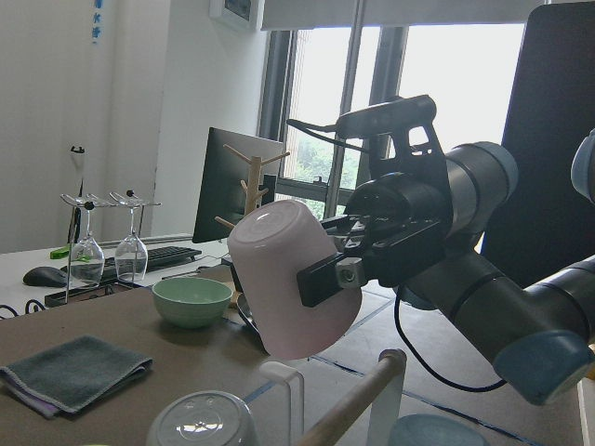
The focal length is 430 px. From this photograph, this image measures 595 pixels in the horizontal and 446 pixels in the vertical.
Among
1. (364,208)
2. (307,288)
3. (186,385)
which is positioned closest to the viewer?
(307,288)

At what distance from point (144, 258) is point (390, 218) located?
2.966 ft

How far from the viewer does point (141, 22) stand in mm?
2333

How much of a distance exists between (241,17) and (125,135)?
40.85 inches

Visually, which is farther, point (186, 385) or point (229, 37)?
point (229, 37)

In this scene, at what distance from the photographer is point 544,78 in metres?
2.073

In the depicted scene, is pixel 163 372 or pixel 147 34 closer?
pixel 163 372

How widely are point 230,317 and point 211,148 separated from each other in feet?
1.667

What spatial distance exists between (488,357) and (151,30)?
2.441 m

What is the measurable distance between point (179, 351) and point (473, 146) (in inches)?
18.92

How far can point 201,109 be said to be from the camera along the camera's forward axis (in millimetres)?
2620

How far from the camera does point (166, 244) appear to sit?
1.639m

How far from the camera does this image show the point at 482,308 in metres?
0.391

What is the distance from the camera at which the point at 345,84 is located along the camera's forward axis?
4.878ft

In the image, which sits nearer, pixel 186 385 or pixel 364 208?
pixel 364 208

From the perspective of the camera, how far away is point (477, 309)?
0.393 metres

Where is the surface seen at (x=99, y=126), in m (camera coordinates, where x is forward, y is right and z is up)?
(2.480, -1.136, 0.567)

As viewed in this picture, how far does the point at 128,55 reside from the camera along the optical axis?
2395mm

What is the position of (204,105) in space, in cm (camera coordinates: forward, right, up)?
(263.9, -56.7, 73.3)

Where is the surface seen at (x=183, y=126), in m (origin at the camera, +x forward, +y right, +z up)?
(2.517, -0.665, 0.575)

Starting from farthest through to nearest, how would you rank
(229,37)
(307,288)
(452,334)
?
(229,37) > (452,334) > (307,288)

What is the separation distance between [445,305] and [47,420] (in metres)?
0.422

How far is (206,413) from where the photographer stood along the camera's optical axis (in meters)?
0.232
